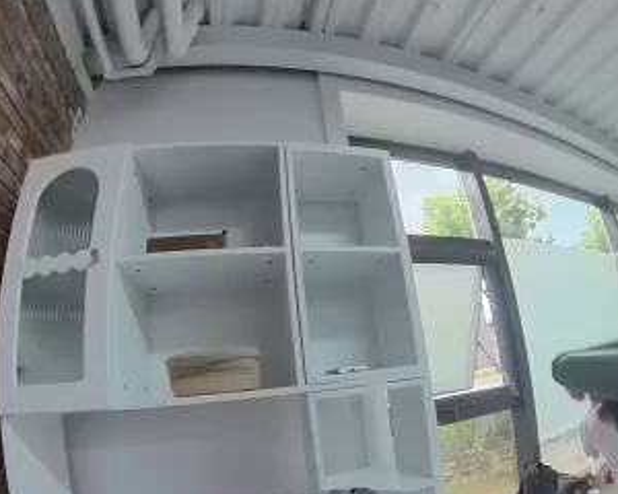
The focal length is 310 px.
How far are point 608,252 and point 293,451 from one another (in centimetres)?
311.9

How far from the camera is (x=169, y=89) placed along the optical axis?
1364 mm

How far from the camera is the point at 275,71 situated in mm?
1527

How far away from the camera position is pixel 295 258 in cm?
72.8

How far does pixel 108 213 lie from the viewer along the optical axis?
2.294 feet

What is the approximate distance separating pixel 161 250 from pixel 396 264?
58.3 cm

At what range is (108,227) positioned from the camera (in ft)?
2.239

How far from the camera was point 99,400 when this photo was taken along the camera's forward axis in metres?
0.515

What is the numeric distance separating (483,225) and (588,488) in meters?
1.661

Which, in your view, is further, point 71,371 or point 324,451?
point 324,451

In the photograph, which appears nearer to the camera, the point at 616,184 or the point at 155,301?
the point at 155,301

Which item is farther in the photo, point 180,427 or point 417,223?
point 417,223

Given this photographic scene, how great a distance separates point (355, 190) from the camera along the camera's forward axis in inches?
41.69

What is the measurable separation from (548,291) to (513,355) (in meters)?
0.674

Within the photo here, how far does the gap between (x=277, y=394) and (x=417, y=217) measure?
1.450 meters

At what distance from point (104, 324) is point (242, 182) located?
0.571m

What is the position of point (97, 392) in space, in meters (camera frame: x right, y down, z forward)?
(-0.432, 0.256, 0.523)

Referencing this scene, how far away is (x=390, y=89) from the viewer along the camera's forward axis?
5.357 ft

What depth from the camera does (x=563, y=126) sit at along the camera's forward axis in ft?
5.949

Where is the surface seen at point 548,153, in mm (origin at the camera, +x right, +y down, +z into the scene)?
(1656, -787, 1926)

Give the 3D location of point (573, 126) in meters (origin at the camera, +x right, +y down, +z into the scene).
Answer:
(1.842, -1.027, 1.867)

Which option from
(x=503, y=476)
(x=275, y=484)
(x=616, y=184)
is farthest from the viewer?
(x=616, y=184)

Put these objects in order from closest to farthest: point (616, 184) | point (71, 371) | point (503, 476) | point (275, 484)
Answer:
point (71, 371) < point (275, 484) < point (503, 476) < point (616, 184)
